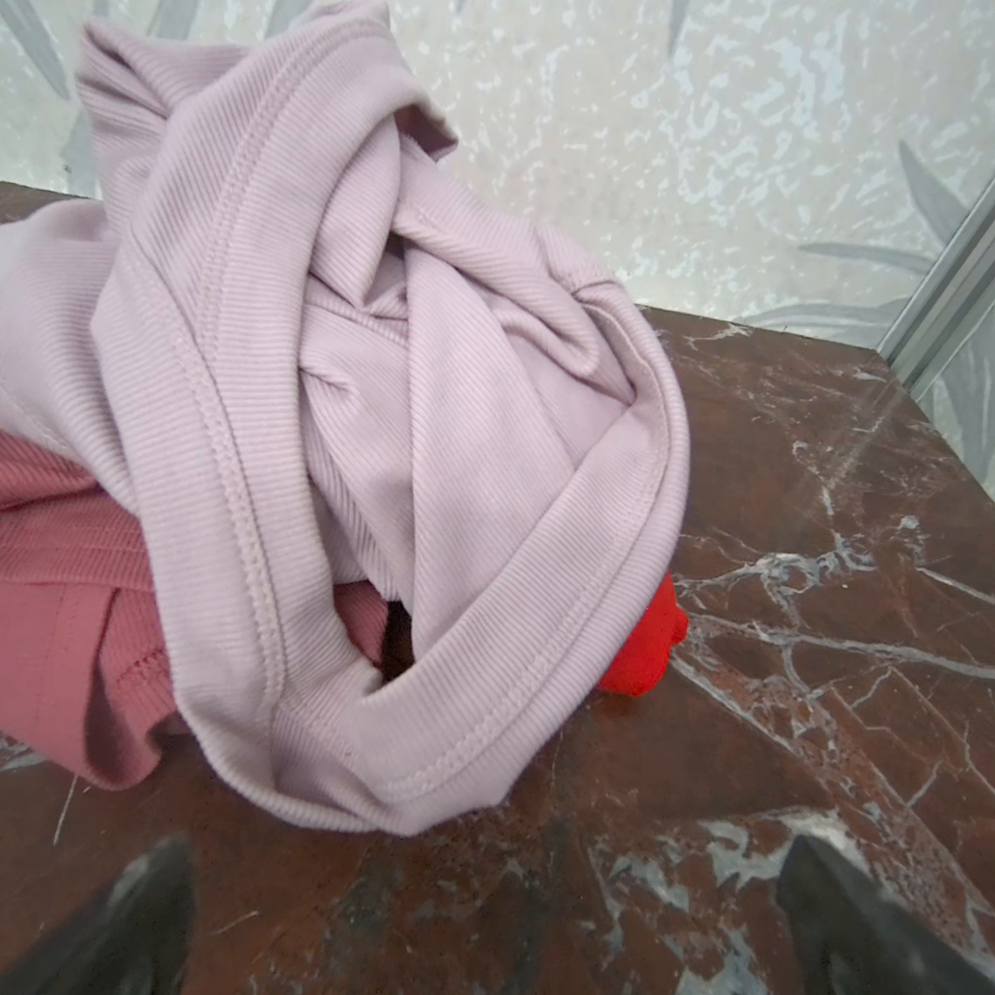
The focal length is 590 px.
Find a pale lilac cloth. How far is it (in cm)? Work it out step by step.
Pixel: (347, 373)
Edge pixels: (78, 78), (563, 720)
Size in the image = √((563 − 78)² + (720 − 78)²) = 805 px
Physical size ≈ 18.3 cm
Depth = focal length × physical size / size in the image = 590 × 18.3 / 805 = 13.4 cm
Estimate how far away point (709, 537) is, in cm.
26.8
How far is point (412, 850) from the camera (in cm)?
16.1
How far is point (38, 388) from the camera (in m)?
0.132
